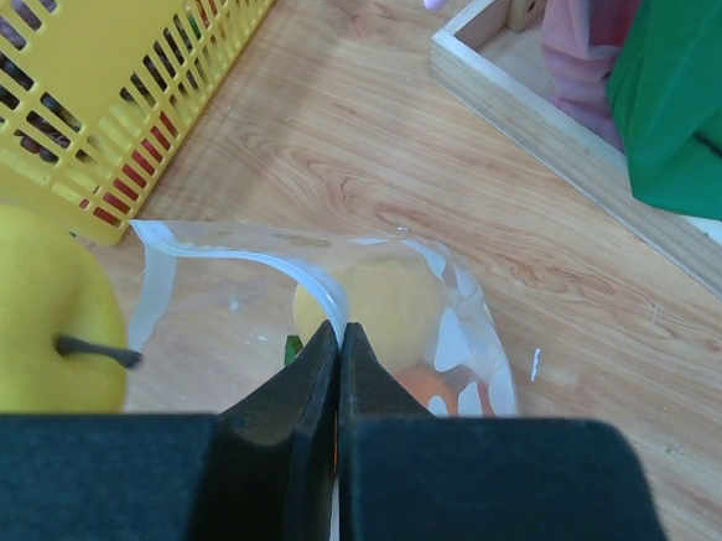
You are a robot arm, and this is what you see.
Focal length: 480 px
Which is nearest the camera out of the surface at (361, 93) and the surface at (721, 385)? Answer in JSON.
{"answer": "surface at (721, 385)"}
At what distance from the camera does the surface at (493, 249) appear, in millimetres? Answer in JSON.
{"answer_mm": 409}
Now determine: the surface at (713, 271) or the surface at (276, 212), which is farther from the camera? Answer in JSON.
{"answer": "surface at (276, 212)"}
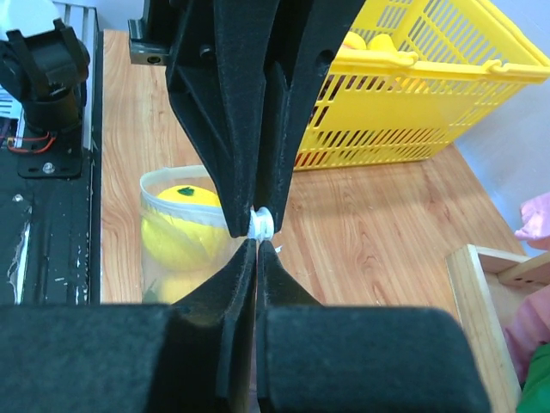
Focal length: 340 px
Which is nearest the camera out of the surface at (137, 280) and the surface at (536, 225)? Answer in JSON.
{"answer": "surface at (536, 225)"}
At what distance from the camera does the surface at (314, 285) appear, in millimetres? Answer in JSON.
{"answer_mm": 456}
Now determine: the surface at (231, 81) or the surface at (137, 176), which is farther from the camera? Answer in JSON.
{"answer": "surface at (137, 176)"}
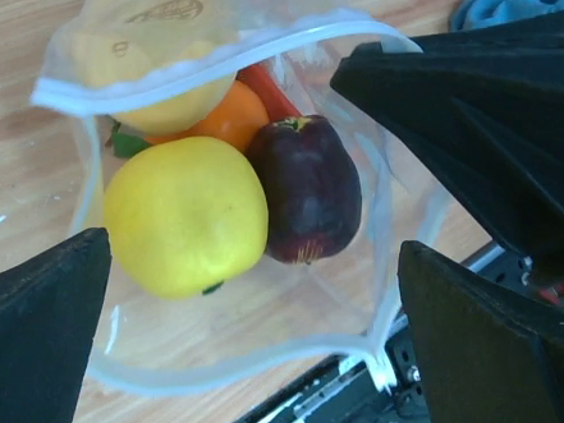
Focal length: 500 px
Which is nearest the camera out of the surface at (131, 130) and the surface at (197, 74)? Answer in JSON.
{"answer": "surface at (197, 74)"}
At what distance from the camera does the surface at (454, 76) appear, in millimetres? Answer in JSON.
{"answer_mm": 131}
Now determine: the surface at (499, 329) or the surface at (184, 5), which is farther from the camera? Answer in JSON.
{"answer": "surface at (184, 5)"}
